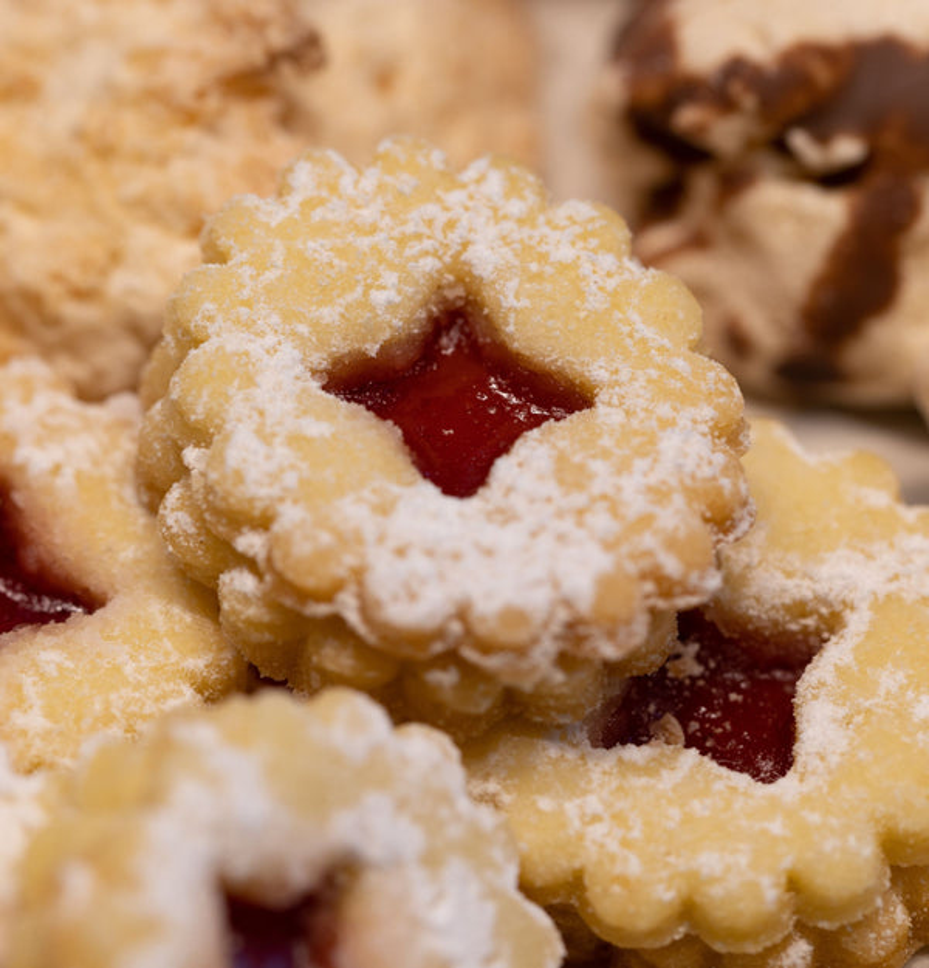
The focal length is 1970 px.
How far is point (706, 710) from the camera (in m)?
0.160
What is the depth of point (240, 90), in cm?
19.2
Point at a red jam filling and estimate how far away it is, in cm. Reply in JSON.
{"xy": [462, 403], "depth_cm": 15.2}
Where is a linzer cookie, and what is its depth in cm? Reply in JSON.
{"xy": [442, 439], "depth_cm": 14.9}
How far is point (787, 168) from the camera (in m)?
0.202
